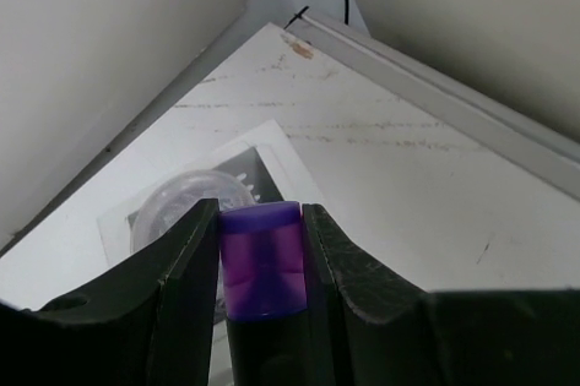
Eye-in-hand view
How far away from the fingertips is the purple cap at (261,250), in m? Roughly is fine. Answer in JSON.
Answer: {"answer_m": 0.02}
